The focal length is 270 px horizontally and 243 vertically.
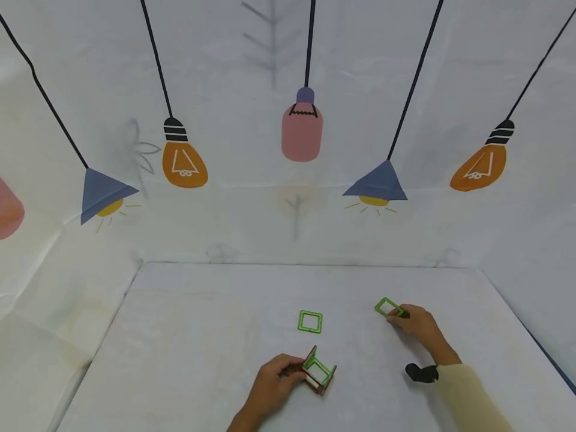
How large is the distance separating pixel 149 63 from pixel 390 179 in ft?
1.67

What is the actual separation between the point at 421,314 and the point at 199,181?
1.917 feet

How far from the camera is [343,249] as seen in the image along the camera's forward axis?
77.0 centimetres

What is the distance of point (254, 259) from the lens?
2.640 feet

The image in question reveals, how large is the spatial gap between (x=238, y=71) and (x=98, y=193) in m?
0.39

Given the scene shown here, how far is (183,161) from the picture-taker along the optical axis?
564mm

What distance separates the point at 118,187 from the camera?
23.19 inches

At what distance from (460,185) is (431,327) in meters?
0.34

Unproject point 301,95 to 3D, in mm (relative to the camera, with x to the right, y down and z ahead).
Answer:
(23, -233, 479)

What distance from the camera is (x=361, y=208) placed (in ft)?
2.18

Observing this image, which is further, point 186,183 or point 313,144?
point 186,183

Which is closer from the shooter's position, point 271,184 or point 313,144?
point 313,144

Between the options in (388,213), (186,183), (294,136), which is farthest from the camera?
(388,213)

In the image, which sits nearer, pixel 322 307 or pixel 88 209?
pixel 88 209

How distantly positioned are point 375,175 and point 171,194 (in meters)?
0.46

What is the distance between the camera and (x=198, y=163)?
0.56 metres

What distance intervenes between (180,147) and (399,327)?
65.7 centimetres

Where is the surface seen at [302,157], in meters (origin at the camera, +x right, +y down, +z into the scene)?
(0.028, -0.131, 0.559)

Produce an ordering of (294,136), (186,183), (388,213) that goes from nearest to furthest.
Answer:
1. (294,136)
2. (186,183)
3. (388,213)

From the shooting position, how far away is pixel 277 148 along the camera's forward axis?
1.799 ft

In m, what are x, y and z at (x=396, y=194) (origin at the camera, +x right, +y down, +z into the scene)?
(0.239, -0.054, 0.627)

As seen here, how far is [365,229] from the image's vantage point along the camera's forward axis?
715 millimetres

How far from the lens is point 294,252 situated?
2.546ft
